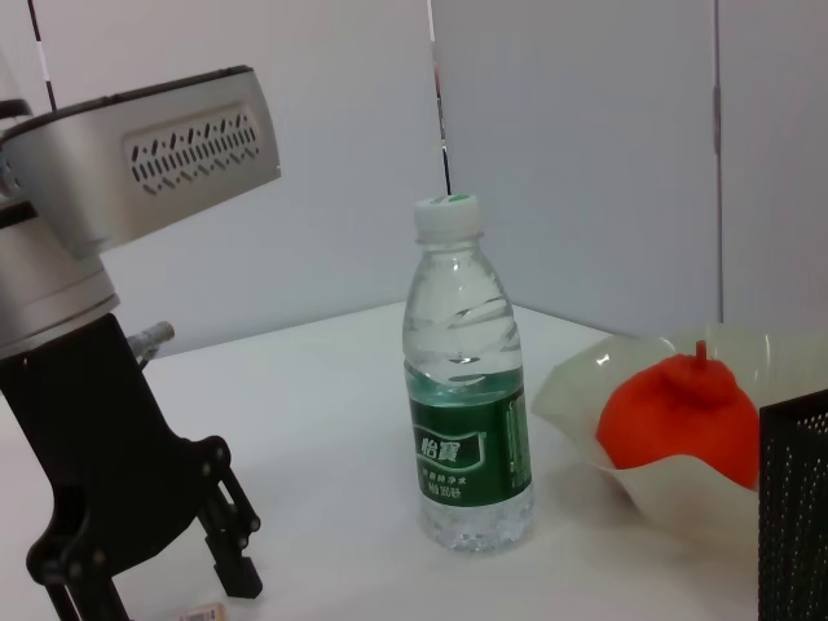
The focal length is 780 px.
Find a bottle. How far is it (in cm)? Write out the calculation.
Location: (468, 388)
Opposite edges: (447, 197), (480, 551)
Size in pixels = sqrt((480 - 447)^2 + (551 - 197)^2) = 356 px
Physical size: about 18.1 cm
Depth = focal length * physical size / size in pixels = 780 * 18.1 / 356 = 39.7 cm
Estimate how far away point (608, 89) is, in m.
0.662
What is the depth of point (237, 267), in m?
0.852
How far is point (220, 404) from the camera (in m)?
0.664
